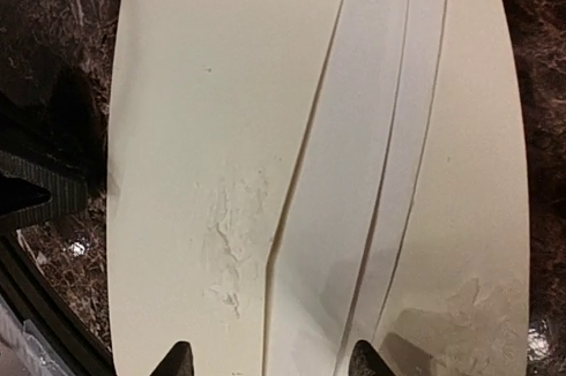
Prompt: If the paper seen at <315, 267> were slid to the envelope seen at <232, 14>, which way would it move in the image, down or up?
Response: up

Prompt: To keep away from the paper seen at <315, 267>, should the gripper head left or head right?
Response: left

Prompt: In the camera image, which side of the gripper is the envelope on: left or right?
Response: left

